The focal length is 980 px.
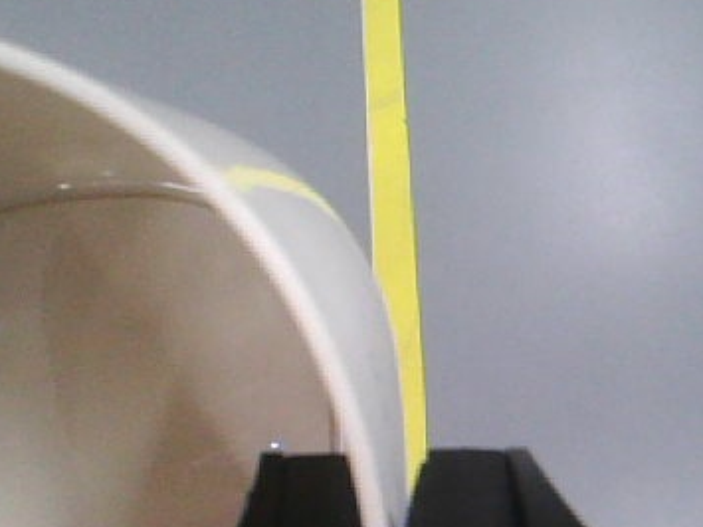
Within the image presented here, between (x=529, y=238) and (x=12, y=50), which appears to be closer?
(x=12, y=50)

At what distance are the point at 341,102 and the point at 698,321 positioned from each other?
0.554 m

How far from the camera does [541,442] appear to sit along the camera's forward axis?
3.524ft

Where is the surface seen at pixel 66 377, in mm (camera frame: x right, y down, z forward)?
(-56, 22, 196)

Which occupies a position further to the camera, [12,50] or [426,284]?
[426,284]

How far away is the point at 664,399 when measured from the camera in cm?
108.3

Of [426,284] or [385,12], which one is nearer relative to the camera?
[426,284]

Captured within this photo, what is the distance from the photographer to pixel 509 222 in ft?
4.004

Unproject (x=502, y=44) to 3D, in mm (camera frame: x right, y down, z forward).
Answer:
(212, -309, 1369)

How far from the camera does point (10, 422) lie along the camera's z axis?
0.643 feet

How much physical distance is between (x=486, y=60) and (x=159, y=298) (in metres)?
1.221

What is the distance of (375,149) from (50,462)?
3.692ft

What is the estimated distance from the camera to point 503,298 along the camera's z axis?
3.829 feet

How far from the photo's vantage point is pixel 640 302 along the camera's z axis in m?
1.144

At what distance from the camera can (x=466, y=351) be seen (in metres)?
1.137

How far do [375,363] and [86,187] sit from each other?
0.081m

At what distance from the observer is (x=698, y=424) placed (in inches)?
42.06

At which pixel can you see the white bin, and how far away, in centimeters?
[58, 409], 19.7 centimeters
